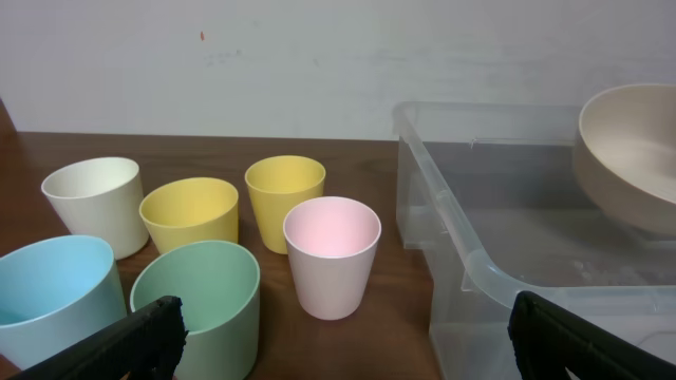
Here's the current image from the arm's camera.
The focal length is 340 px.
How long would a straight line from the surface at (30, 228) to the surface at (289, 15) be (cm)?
42.0
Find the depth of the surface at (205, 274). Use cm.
25.3
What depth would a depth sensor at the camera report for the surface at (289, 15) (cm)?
49.6
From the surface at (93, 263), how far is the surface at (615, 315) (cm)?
31.5
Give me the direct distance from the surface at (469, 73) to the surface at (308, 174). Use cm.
34.5
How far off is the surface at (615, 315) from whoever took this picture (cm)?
14.8
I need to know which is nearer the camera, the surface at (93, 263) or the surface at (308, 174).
surface at (93, 263)
